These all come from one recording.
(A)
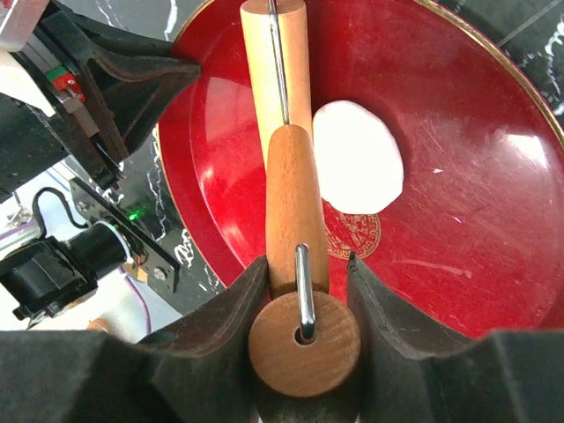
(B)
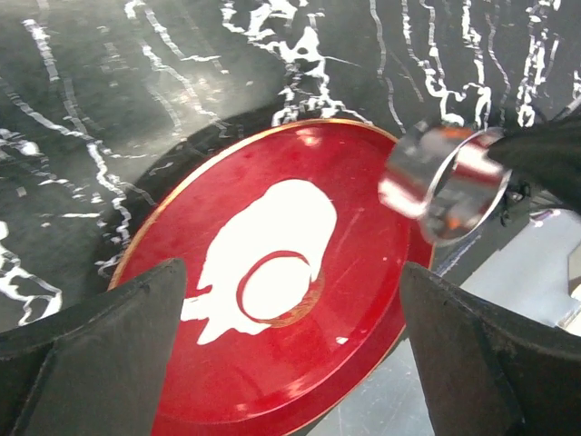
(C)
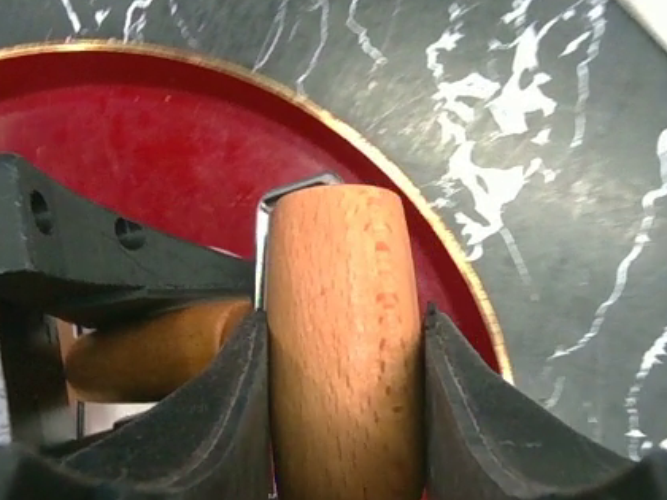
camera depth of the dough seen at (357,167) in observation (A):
21.4 centimetres
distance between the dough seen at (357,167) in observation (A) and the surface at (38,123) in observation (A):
15.7 centimetres
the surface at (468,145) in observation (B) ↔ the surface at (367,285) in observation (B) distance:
20.9 centimetres
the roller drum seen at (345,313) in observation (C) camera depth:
12.6 centimetres
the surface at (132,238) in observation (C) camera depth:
15.9 centimetres
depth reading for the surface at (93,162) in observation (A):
20.6 centimetres
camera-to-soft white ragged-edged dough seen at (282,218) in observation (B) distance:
29.6 centimetres
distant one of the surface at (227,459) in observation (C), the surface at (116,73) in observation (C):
The surface at (116,73) in observation (C)
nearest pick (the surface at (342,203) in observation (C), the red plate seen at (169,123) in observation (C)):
The surface at (342,203) in observation (C)
